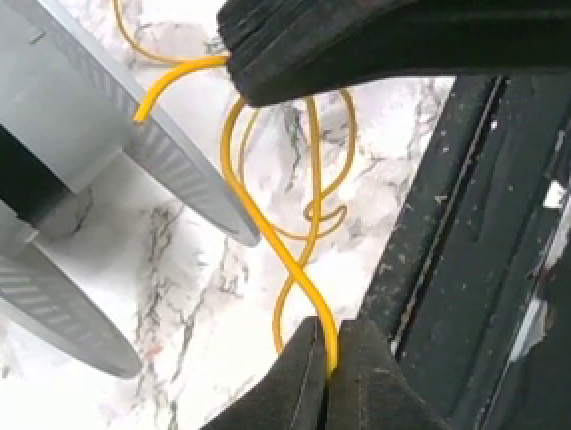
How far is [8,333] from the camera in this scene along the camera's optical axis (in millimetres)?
383

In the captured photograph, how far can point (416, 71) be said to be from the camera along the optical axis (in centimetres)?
14.9

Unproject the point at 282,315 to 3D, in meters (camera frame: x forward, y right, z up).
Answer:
(0.409, -0.001, -0.052)

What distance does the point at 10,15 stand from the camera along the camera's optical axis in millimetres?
255

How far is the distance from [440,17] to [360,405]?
0.065 m

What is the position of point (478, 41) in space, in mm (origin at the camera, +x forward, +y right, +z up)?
(144, 36, 32)

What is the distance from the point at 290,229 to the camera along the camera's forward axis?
410mm

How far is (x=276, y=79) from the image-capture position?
14.1 cm

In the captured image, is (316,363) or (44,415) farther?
(44,415)

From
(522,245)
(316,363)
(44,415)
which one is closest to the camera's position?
(316,363)

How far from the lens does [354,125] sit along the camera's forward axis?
417 mm

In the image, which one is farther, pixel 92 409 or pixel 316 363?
pixel 92 409

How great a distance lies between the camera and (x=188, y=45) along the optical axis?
0.402 metres

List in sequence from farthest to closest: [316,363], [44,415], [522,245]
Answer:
1. [522,245]
2. [44,415]
3. [316,363]

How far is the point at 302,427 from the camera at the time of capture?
0.298 ft

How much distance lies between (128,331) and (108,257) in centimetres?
3.8

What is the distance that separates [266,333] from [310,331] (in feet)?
0.909

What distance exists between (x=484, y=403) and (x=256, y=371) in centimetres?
13.1

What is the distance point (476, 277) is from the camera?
1.411 ft

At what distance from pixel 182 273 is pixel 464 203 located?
0.158m

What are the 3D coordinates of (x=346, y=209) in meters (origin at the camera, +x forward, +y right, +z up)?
(0.416, 0.033, 0.003)

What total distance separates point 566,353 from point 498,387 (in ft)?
0.154

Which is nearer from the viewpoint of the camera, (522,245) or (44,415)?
(44,415)
